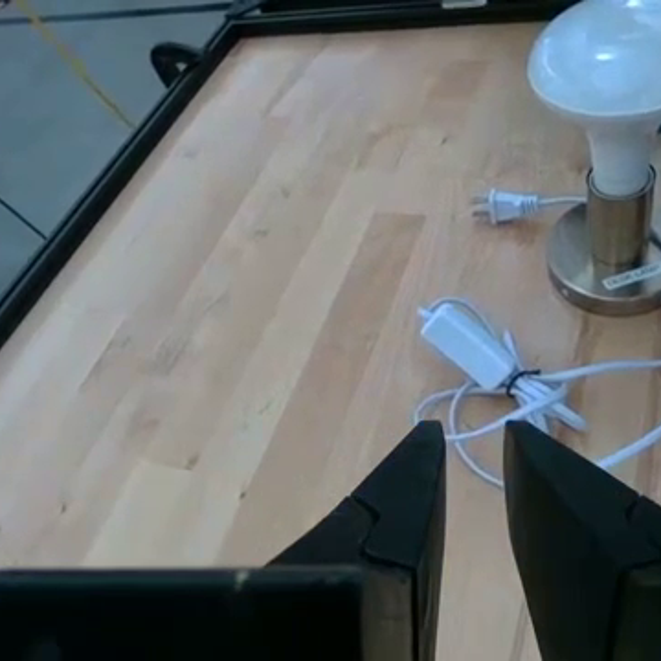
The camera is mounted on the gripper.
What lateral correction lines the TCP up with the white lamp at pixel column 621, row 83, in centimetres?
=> 8.7cm to the right.
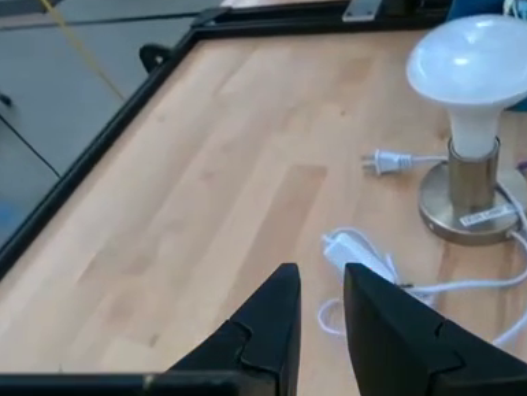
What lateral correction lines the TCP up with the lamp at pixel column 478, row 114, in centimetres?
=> 12.8cm to the right.
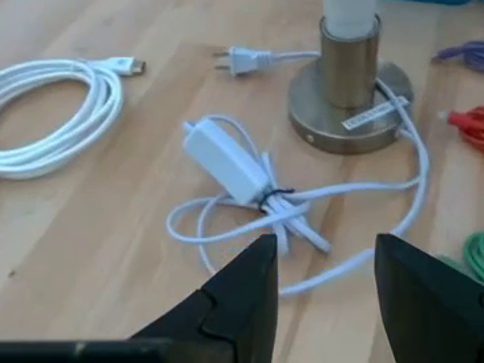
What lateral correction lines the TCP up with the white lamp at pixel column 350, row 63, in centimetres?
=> 3.4cm to the right.
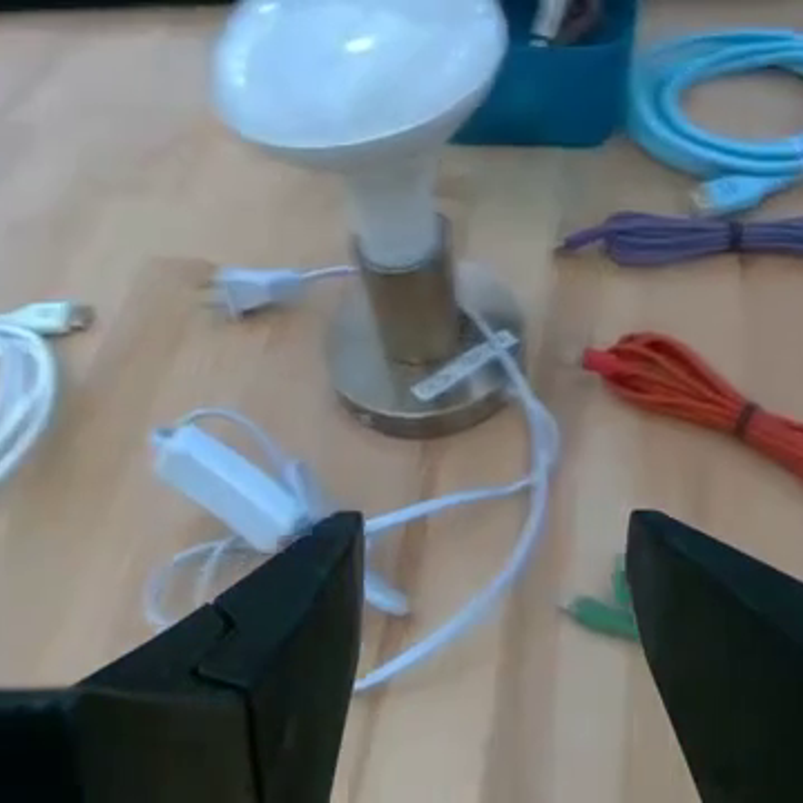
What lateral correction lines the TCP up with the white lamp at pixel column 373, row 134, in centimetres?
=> 2.5cm to the left.
